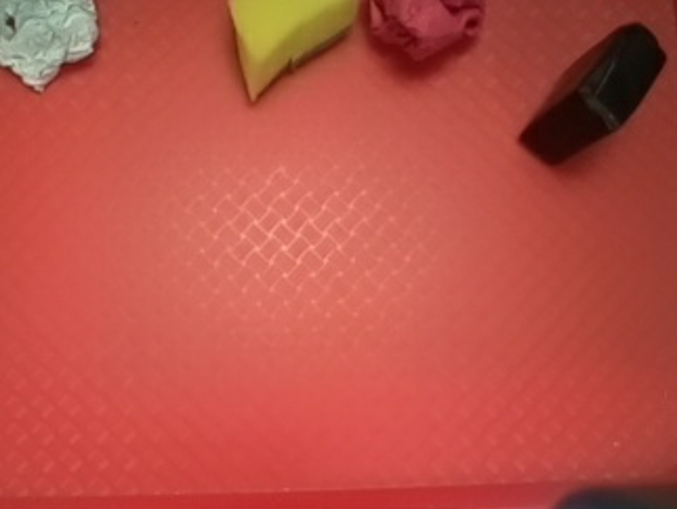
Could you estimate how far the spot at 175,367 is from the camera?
28.5 cm.
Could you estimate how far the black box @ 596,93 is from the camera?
27.2 cm.
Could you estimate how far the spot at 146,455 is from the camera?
27.6 cm.
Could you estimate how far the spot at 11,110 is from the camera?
30.2 cm.
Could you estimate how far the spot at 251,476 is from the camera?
27.9 cm.
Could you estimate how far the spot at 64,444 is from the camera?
27.3 cm.
